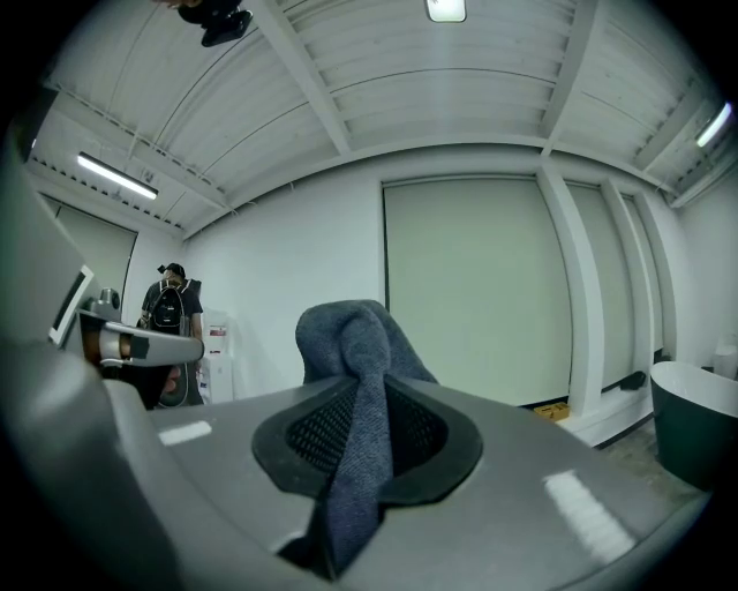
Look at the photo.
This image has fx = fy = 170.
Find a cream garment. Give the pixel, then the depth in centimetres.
Not in frame
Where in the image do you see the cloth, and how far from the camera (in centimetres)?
(352, 335), 12 cm
